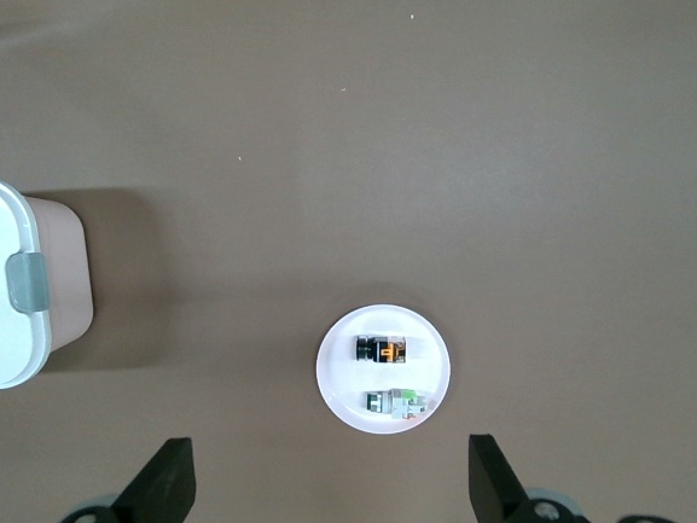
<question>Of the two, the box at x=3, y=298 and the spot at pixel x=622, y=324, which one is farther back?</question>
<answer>It would be the spot at pixel x=622, y=324.</answer>
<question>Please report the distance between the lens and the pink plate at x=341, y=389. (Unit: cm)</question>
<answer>Roughly 65.6 centimetres.</answer>
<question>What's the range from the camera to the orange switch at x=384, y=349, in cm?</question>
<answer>Somewhere near 62.4 centimetres.</answer>
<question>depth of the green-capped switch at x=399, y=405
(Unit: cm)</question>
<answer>The green-capped switch at x=399, y=405 sits about 64.0 centimetres away.</answer>
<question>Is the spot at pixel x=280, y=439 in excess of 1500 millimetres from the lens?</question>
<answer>nope</answer>
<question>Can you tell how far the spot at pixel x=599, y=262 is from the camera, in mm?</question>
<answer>I'd estimate 626 millimetres.</answer>
